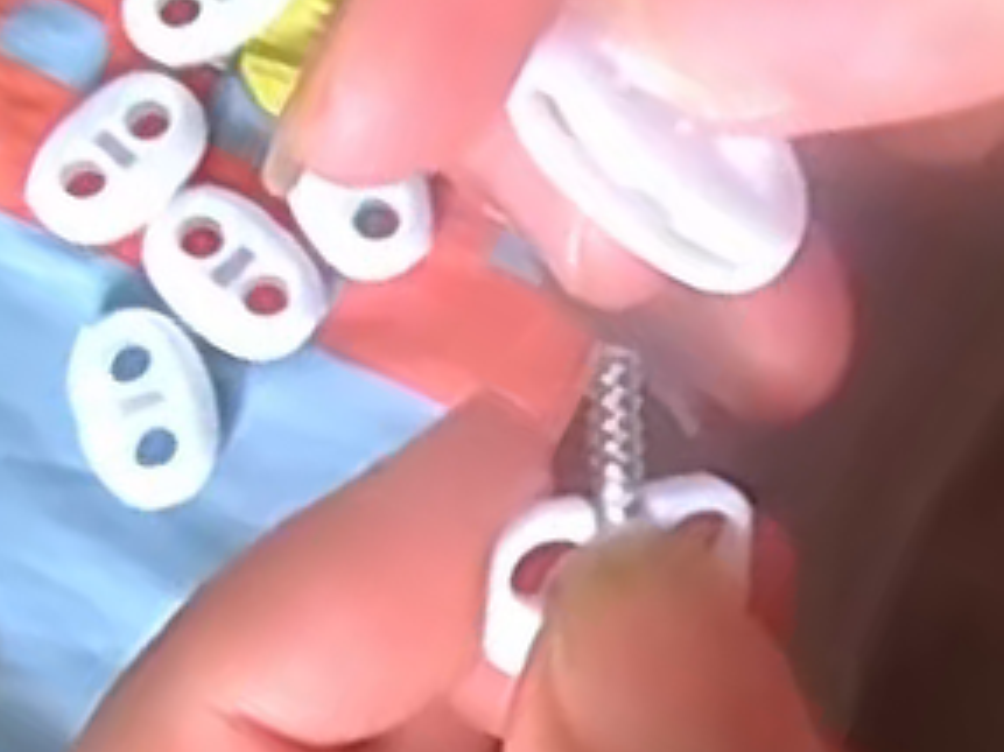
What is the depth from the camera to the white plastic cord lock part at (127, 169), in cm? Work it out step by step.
Opposite edges: (46, 230), (189, 87)
Real span parallel to the image plane: about 2.3 cm
Span in pixels = sqrt((189 - 46)^2 + (230 - 87)^2) = 202 px
Focal length: about 2180 px
Distance from the camera = focal length * real span / span in pixels = 2180 * 2.3 / 202 = 24.8 cm
